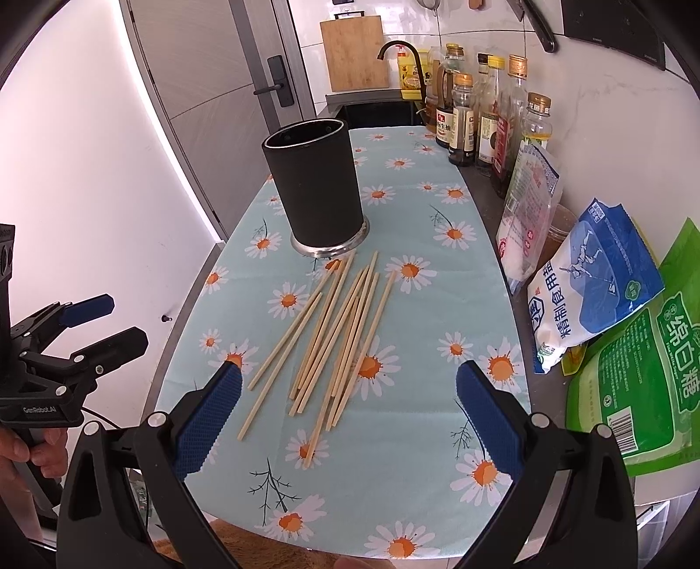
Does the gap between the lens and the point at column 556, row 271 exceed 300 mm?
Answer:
no
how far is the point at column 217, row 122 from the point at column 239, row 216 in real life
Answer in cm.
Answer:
Around 67.6 cm, point to point.
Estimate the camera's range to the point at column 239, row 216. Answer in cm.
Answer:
Looks like 165.8 cm.
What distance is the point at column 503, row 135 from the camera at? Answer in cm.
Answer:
Depth: 32.2 cm.
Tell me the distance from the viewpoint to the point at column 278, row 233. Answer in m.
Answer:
Roughly 0.422 m from the viewpoint.
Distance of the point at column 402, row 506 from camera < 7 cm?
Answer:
no
